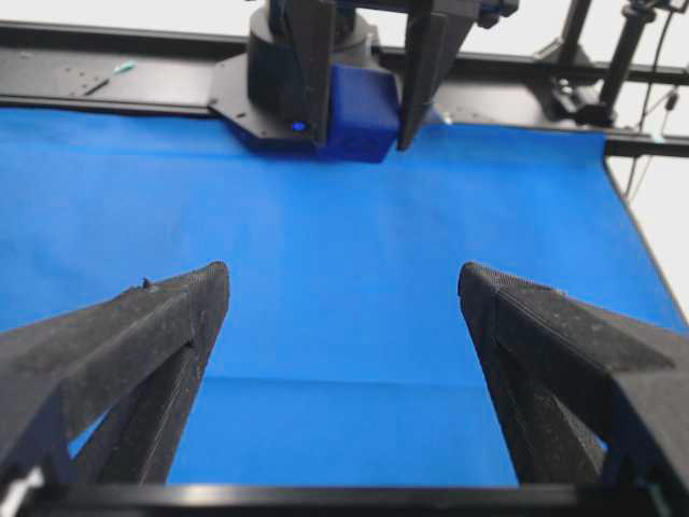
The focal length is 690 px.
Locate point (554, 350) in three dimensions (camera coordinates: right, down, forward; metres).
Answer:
(0.035, 0.015, 0.108)

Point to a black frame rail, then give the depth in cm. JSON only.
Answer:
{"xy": [107, 75], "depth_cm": 78.0}

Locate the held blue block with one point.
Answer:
[361, 113]

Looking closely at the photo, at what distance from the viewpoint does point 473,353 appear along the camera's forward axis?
0.516 meters

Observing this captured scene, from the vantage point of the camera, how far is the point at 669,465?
8.1 centimetres

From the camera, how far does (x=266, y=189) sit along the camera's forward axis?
64.2 cm

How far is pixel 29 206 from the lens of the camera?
1.979 feet

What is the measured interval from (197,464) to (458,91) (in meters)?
0.552

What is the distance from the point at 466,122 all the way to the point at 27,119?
448mm

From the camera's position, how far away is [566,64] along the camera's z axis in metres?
0.847

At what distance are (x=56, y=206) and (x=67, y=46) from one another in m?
0.311

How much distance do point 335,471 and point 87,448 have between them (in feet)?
1.079

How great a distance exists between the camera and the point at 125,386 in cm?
10.8

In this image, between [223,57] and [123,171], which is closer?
[123,171]

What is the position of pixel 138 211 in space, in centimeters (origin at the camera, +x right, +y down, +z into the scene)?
(-17.3, -3.7, 60.7)

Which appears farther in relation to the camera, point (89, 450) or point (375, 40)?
point (375, 40)

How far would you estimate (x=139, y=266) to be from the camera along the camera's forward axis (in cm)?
55.9

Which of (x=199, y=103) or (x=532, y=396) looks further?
(x=199, y=103)

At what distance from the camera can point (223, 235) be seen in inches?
23.34
